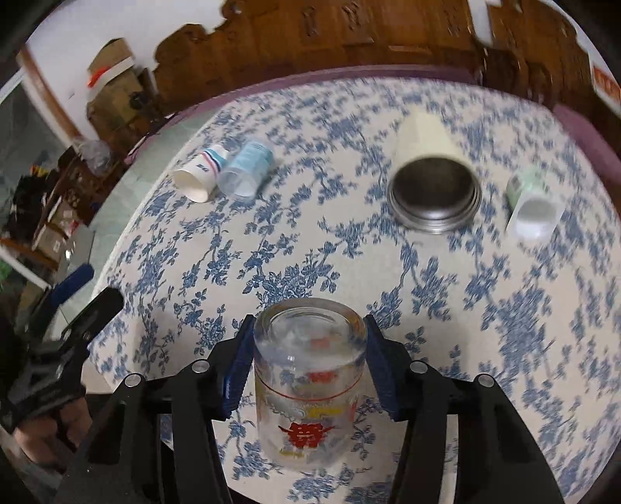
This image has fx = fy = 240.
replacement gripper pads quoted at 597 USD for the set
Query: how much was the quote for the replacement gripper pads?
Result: The quote was 597 USD for the set.
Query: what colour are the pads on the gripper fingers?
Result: dark blue
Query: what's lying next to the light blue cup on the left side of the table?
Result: A white paper cup with a printed pattern is lying next to it.
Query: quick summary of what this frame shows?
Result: A black gripper with two fingers is around a clear container on a patterned table, with several cups and an open cylinder lying on their sides further back.
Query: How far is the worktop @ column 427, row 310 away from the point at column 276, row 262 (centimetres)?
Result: 15.8
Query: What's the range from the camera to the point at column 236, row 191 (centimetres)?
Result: 31.7
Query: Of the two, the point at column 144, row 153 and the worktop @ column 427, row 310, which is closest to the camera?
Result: worktop @ column 427, row 310
